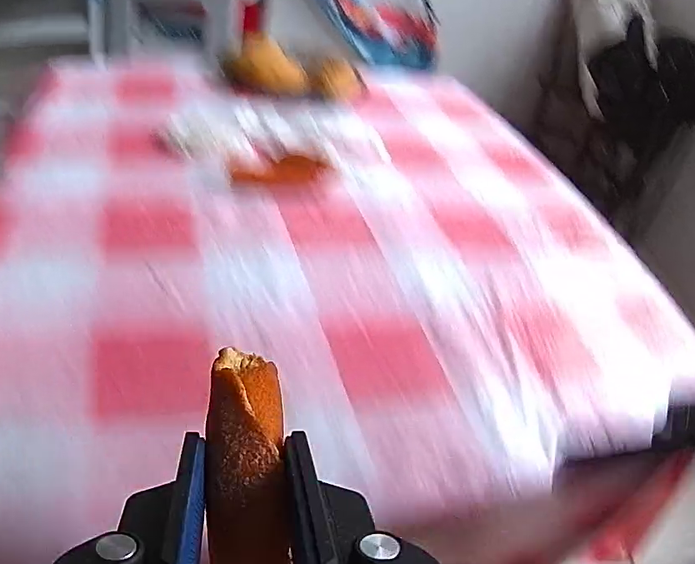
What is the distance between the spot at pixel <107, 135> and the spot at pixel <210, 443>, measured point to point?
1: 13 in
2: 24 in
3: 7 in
1
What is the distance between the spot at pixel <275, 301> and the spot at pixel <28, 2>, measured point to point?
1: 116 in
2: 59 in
2
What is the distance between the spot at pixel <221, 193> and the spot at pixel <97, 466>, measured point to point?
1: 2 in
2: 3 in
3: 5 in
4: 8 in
4
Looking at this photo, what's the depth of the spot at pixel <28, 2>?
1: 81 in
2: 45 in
2
